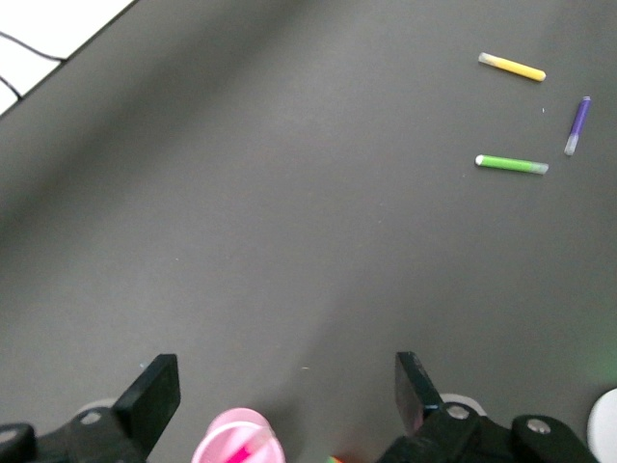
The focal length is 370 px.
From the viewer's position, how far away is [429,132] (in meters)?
0.630

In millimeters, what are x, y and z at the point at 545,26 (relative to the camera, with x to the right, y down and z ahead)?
(469, -420, 744)

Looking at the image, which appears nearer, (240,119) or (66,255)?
(66,255)

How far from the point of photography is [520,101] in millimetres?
682

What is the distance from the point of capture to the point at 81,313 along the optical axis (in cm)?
46.8

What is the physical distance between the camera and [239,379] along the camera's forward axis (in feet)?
1.575

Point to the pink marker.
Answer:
[240,453]

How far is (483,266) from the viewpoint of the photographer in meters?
0.582

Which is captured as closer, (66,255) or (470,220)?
(66,255)

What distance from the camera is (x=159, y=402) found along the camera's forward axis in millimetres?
132

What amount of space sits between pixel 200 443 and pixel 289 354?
0.150m

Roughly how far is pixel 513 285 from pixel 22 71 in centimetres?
79.6

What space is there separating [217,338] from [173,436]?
0.409 ft

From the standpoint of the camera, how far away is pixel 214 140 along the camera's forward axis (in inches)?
21.99

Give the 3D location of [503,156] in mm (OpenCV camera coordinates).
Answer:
(333, -137, 643)

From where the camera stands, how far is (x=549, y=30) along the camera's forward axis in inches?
29.22

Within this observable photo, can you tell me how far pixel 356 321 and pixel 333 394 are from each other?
3.96 inches

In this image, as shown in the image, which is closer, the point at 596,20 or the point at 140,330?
the point at 140,330
